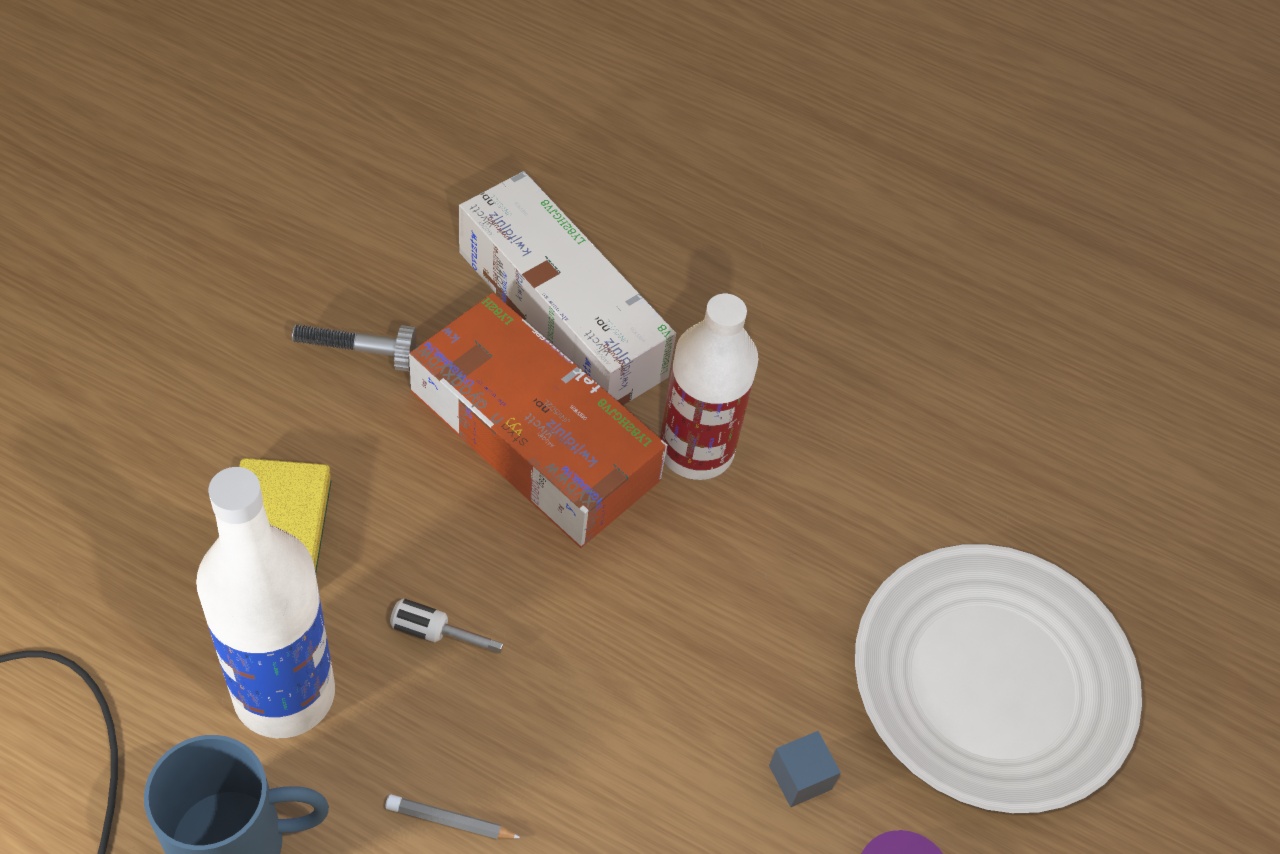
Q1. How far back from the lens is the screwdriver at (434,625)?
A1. about 4.1 ft

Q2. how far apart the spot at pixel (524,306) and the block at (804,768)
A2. about 1.5 ft

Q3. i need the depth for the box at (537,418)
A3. about 4.3 ft

